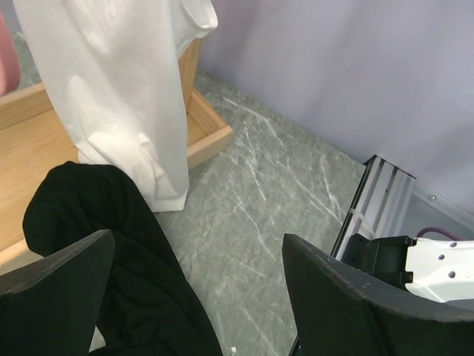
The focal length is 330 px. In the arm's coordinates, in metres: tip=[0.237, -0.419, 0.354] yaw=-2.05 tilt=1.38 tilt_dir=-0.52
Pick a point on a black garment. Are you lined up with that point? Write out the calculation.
Black garment: at (162, 353)
Where the gripper would land if it went straight down: (158, 325)
Error right in the image ≈ 0.009 m
Error up in the image ≈ -0.032 m
Image right, in the arm's axes = (cos(yaw), sin(yaw)) = (cos(-2.05), sin(-2.05)) = (-0.461, -0.887)
Image up, in the arm's axes = (-sin(yaw), cos(yaw)) = (0.887, -0.461)
Move = error right × image right + error up × image up = 0.009 × (-0.461, -0.887) + (-0.032) × (0.887, -0.461) = (-0.033, 0.007) m
New position = tip + move = (0.237, -0.419) + (-0.033, 0.007) = (0.204, -0.412) m
Length of the move = √((-0.033)² + 0.007²) = 0.034 m
Lined up (within 0.02 m)? 0.034 ≥ 0.02, so no
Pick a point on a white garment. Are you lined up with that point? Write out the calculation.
White garment: at (107, 54)
Where the gripper would land if it went straight down: (158, 325)
Error right in the image ≈ -0.092 m
Error up in the image ≈ 0.262 m
Image right, in the arm's axes = (cos(yaw), sin(yaw)) = (cos(-2.05), sin(-2.05)) = (-0.461, -0.887)
Image up, in the arm's axes = (-sin(yaw), cos(yaw)) = (0.887, -0.461)
Move = error right × image right + error up × image up = -0.092 × (-0.461, -0.887) + 0.262 × (0.887, -0.461) = (0.275, -0.039) m
New position = tip + move = (0.237, -0.419) + (0.275, -0.039) = (0.512, -0.458) m
Length of the move = √(0.275² + (-0.039)²) = 0.278 m
Lined up (within 0.02 m)? 0.278 ≥ 0.02, so no
